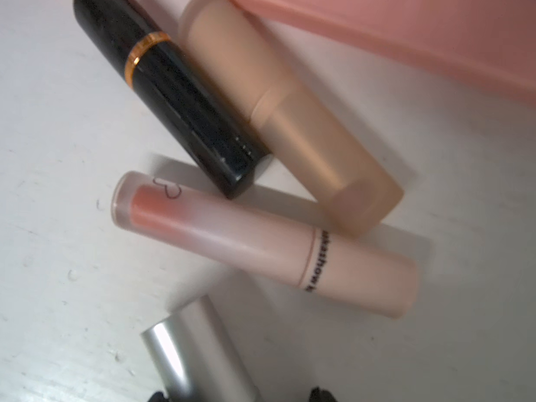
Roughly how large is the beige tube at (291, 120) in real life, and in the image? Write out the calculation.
True size ≈ 8.5 cm
Edge pixels: (187, 5), (381, 220)
Size in the image = √((381 - 187)² + (220 - 5)²) = 290 px
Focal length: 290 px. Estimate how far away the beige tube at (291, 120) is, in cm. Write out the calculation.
Depth = focal length · true size / size in the image = 290 · 8.5 / 290 = 8.5 cm
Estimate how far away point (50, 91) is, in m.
0.107
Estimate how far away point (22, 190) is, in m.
0.106
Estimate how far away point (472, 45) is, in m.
0.097
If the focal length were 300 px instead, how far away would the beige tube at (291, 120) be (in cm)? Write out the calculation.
Depth = focal length · true size / size in the image = 300 · 8.5 / 290 = 8.8 cm
